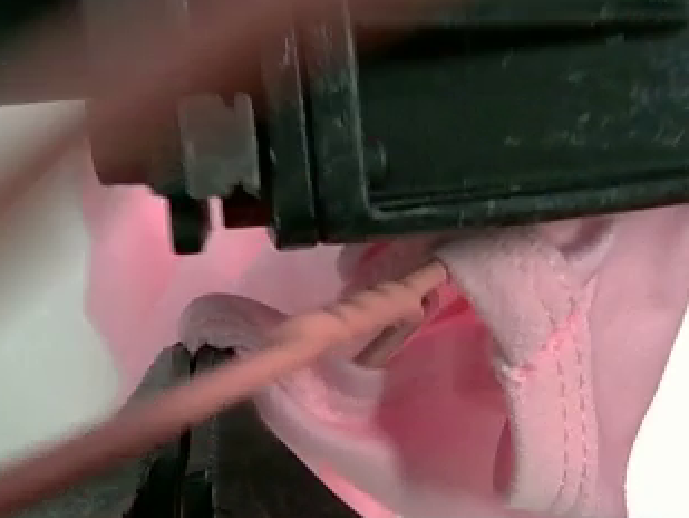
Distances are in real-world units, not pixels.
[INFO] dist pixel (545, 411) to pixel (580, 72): 4.6cm
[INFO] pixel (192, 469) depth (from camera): 9.1cm
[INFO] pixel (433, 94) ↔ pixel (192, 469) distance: 5.4cm
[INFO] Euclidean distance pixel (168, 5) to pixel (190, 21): 0.4cm
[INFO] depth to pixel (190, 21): 8.8cm
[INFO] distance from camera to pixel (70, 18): 9.9cm
